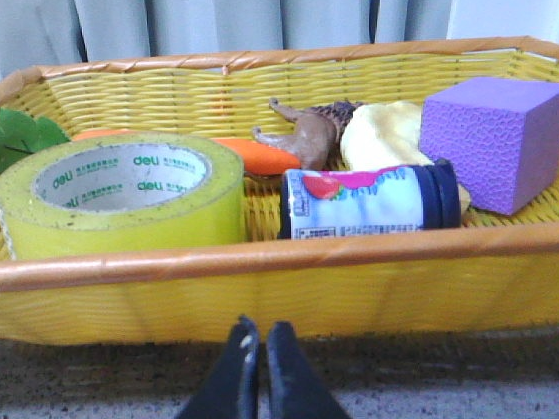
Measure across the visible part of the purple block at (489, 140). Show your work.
Real size ≈ 8.3 cm
Opposite edges: (479, 208), (500, 78)
Size in the image = √((500 − 479)² + (208 − 78)²) = 132 px
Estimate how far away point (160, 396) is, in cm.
18.8
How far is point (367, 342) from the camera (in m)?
0.207
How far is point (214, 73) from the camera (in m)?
0.383
